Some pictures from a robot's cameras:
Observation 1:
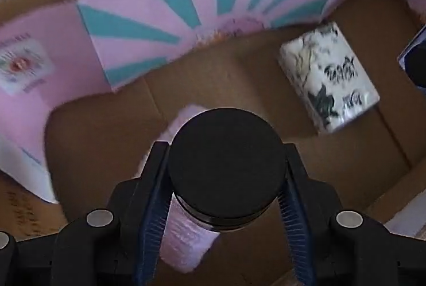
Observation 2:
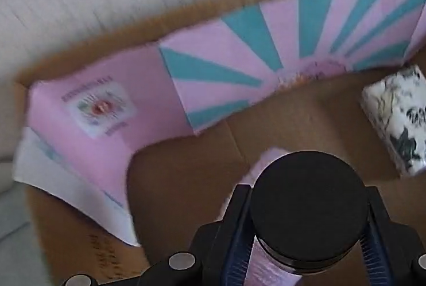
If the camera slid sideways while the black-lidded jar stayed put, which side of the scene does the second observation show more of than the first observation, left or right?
Left

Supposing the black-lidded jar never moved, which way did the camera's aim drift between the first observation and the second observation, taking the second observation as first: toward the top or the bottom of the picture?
The bottom

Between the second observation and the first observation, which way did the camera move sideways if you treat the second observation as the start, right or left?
Right

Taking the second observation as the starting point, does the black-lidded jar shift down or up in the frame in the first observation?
Up

